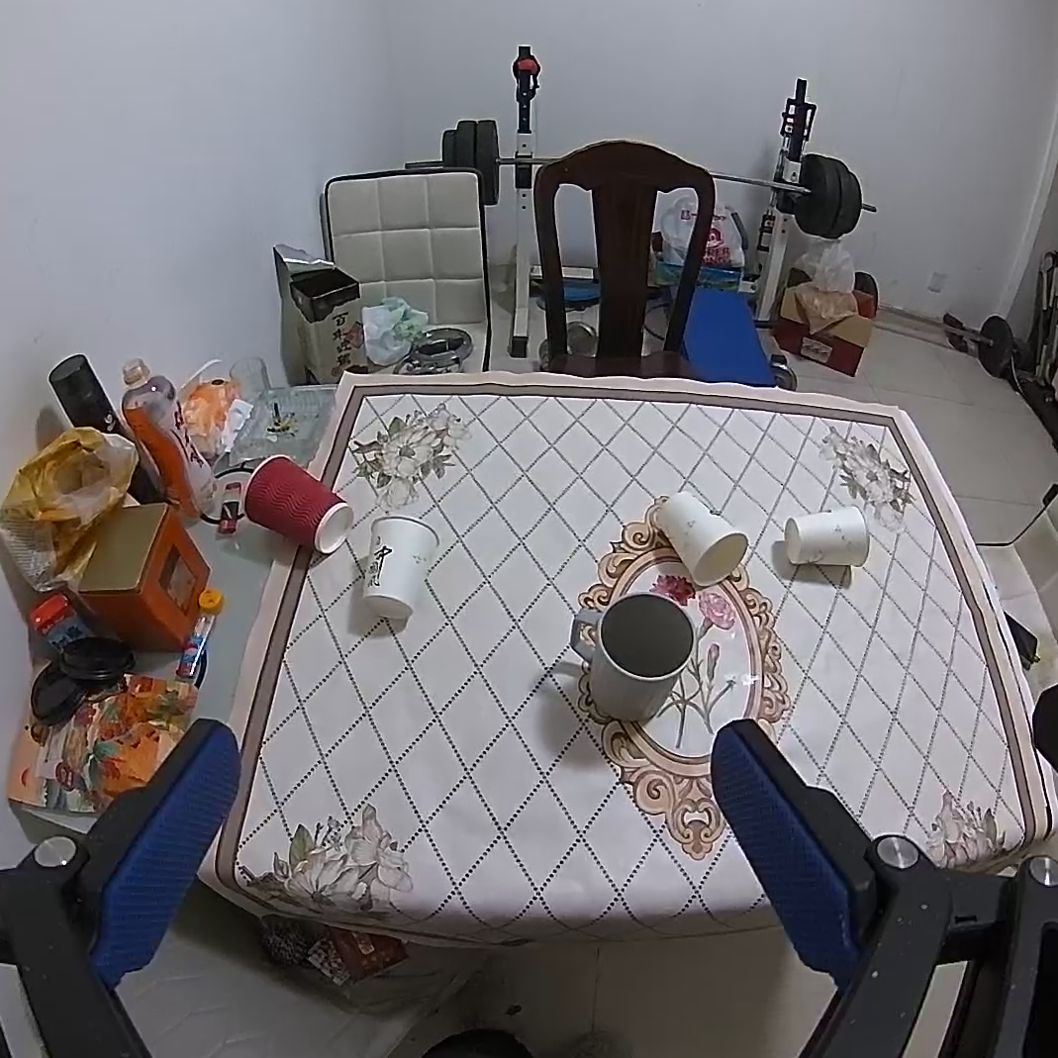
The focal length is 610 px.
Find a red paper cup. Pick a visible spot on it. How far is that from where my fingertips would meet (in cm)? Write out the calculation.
Where the fingertips would meet: pixel (469, 706), depth ≈ 13.1 cm
Red paper cup: pixel (297, 503), depth ≈ 65.0 cm
Ahead = object depth − fingertip depth = 65.0 − 13.1 = 51.9 cm
Right of the fingertips ≈ -19.0 cm
Down from the fingertips ≈ -8.4 cm
Straight-line distance = √(ahead² + right² + down²) = √(51.9² + (-19.0)² + (-8.4)²) = 55.9 cm
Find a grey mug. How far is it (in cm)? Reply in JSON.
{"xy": [638, 658], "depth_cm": 50.0}
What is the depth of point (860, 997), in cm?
4.3
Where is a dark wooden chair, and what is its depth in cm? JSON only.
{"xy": [622, 255], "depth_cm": 126.4}
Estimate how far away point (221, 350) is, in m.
0.987
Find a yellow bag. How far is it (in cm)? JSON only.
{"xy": [67, 488], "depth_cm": 56.0}
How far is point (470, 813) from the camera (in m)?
0.496
